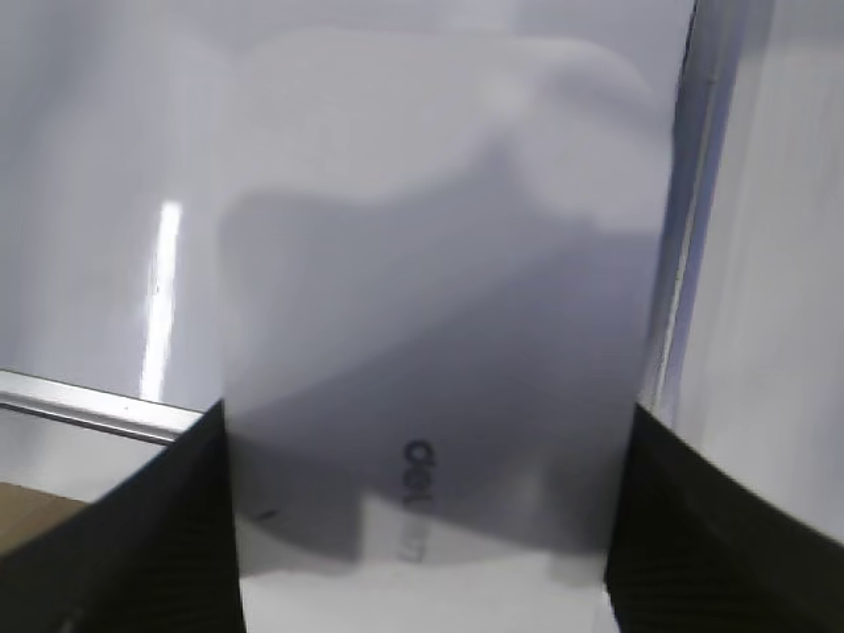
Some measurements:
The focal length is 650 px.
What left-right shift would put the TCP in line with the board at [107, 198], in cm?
Left by 14.4 cm
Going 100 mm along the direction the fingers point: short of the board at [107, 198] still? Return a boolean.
True
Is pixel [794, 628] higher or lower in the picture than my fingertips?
Lower
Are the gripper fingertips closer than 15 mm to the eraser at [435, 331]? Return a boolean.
False
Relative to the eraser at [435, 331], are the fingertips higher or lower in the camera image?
Lower
